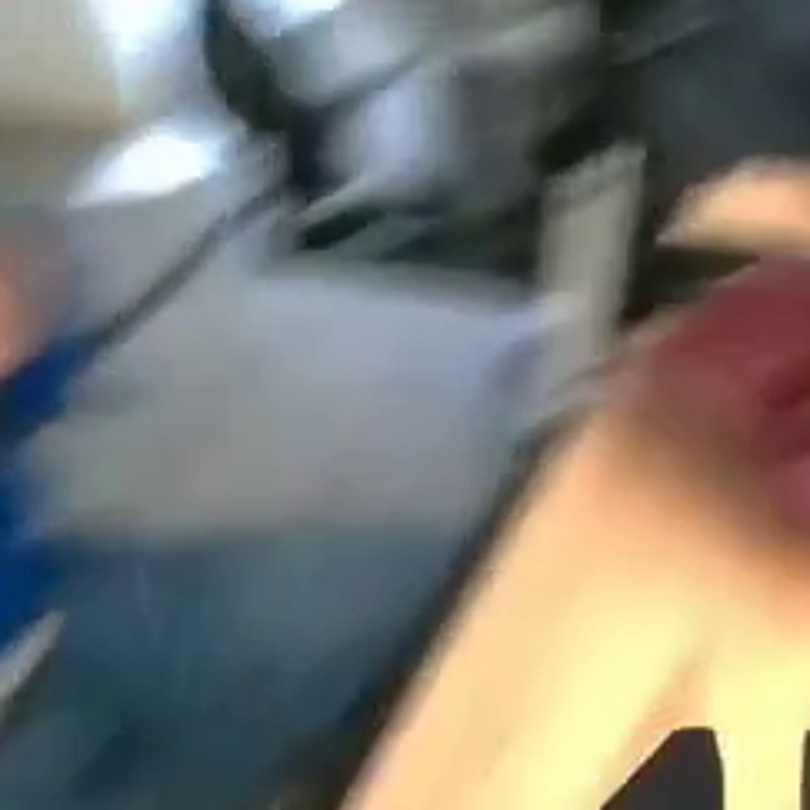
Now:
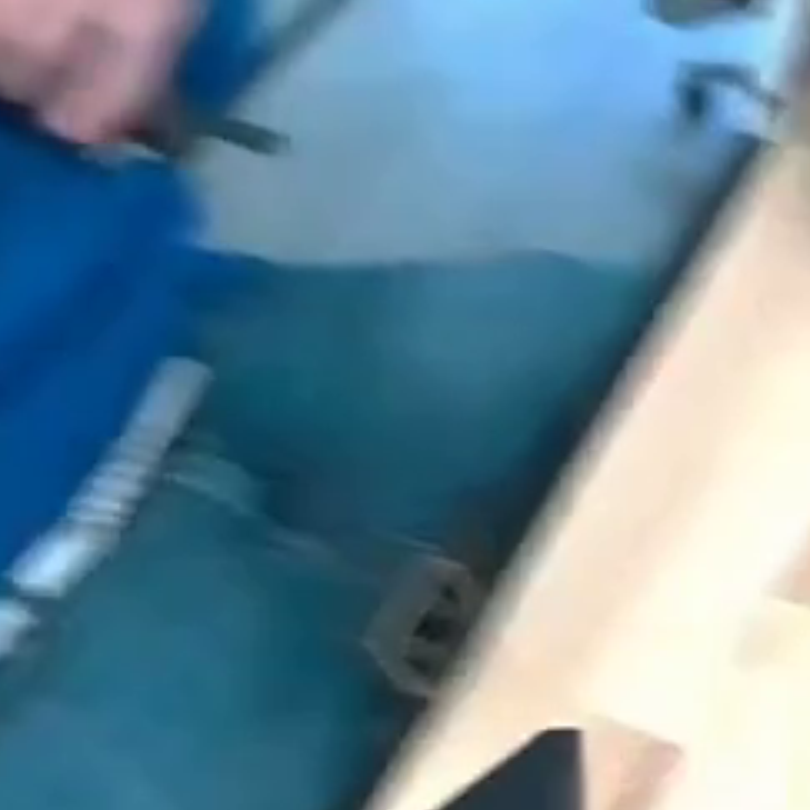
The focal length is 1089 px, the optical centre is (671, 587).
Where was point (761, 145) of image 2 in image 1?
[556, 435]
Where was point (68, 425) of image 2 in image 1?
out of view
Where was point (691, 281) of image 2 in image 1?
[496, 554]
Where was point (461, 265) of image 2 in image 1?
[291, 539]
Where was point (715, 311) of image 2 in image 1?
[517, 580]
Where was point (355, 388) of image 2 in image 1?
[187, 657]
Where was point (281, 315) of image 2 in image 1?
[116, 590]
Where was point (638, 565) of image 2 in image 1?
out of view
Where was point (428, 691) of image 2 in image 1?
out of view
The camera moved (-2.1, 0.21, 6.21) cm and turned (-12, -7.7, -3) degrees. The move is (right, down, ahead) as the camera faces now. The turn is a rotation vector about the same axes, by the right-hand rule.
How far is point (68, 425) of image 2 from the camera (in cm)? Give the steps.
In image 1: out of view, so can't triangulate
Depth ≈ 56.3 cm
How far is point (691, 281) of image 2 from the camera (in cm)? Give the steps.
In image 1: (496, 554)
Lens distortion: small
Corrected for the turn = (496, 554) rotated by (12, 7.7, 3) degrees = (649, 317)
Shift in x = 649 − 691 = -42 px
Pixels from centre = 649 − 671 = -22 px
Depth = (focal length × move right − pixels from centre × move ahead) / shift = (1089 × (-2.1) − (-22) × 6.21) / (-42) = (-2286.9 − (-136.62)) / (-42) = -2150.28 / (-42) = 51.2 cm
